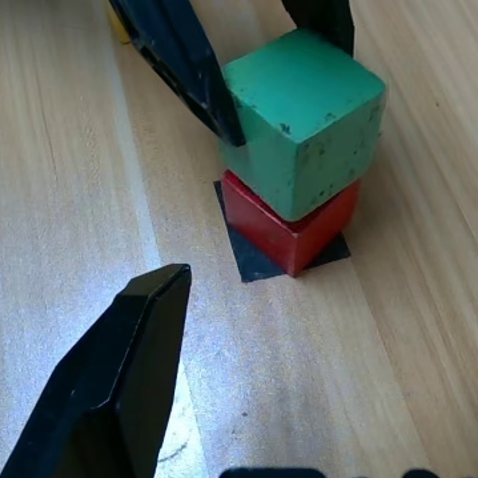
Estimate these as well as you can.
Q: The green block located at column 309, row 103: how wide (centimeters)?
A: 5.9 cm
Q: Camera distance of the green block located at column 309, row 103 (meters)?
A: 0.163 m
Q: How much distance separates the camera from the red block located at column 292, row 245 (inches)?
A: 8.0 in
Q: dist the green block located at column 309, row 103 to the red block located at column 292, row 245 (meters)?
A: 0.059 m
